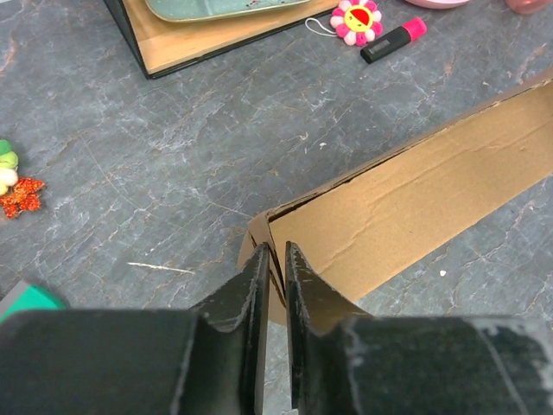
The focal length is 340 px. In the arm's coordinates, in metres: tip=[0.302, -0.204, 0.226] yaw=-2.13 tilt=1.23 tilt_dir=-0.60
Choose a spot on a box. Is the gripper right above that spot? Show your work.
Box: pixel (373, 220)
Going straight down, the gripper lands at: (256, 297)
Offset right in the picture ≈ 0.060 m
Offset up in the picture ≈ 0.028 m
Picture right, in the arm's axes = (cos(yaw), sin(yaw)) = (cos(-2.13), sin(-2.13)) = (-0.531, -0.848)
Picture up, in the arm's axes = (-sin(yaw), cos(yaw)) = (0.848, -0.531)
Move = offset right × picture right + offset up × picture up = 0.060 × (-0.531, -0.848) + 0.028 × (0.848, -0.531) = (-0.008, -0.066) m
Goal = tip + move = (0.302, -0.204) + (-0.008, -0.066) = (0.294, -0.270) m
Distance to move = √((-0.008)² + (-0.066)²) = 0.066 m
Lined up (within 0.02 m)? 0.066 ≥ 0.02, so no
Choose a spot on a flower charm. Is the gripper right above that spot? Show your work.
Flower charm: pixel (356, 17)
Going straight down, the gripper lands at: (256, 297)
Offset right in the picture ≈ 0.124 m
Offset up in the picture ≈ 0.365 m
Picture right, in the arm's axes = (cos(yaw), sin(yaw)) = (cos(-2.13), sin(-2.13)) = (-0.531, -0.848)
Picture up, in the arm's axes = (-sin(yaw), cos(yaw)) = (0.848, -0.531)
Move = offset right × picture right + offset up × picture up = 0.124 × (-0.531, -0.848) + 0.365 × (0.848, -0.531) = (0.244, -0.299) m
Goal = tip + move = (0.302, -0.204) + (0.244, -0.299) = (0.546, -0.503) m
Distance to move = √(0.244² + (-0.299)²) = 0.386 m
Lined up (within 0.02 m)? 0.386 ≥ 0.02, so no
